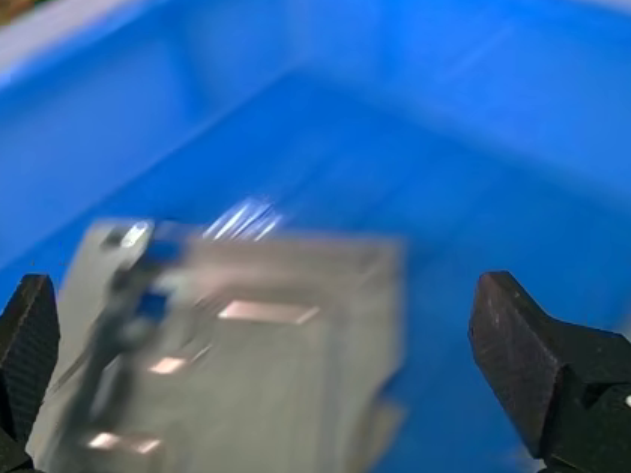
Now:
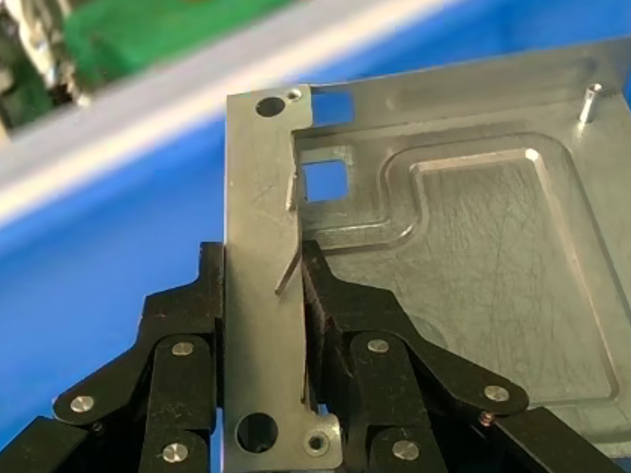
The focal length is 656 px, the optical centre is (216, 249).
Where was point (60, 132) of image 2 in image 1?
out of view
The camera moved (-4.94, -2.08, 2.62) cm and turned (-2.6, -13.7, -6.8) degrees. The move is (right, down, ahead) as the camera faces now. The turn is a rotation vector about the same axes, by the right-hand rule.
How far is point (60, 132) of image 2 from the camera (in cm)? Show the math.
In image 1: out of view, so can't triangulate
Depth by eye ~ 33.6 cm
